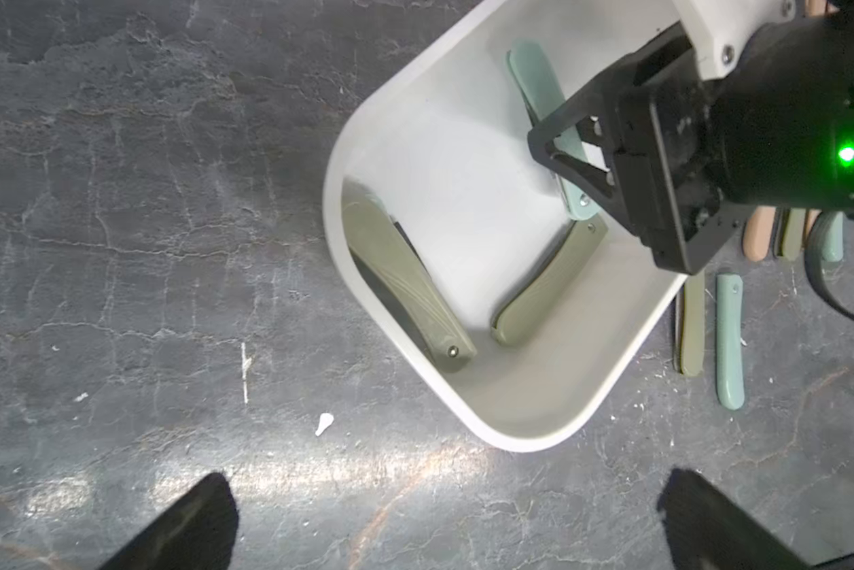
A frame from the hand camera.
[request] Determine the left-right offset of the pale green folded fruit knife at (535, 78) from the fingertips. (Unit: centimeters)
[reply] 4.8 centimetres right to line up with the pale green folded fruit knife at (535, 78).
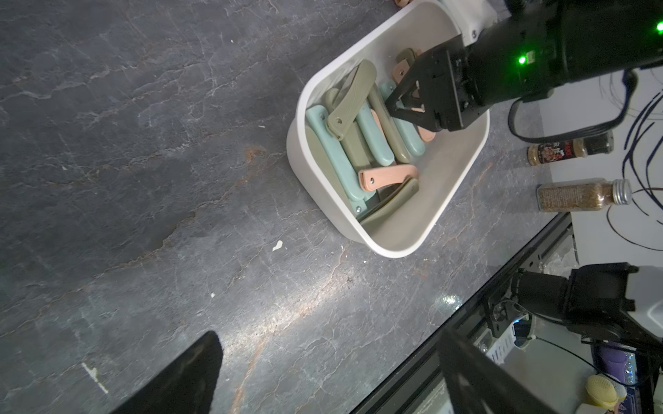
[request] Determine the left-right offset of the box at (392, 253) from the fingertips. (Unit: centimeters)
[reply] 5.4 centimetres right to line up with the box at (392, 253).
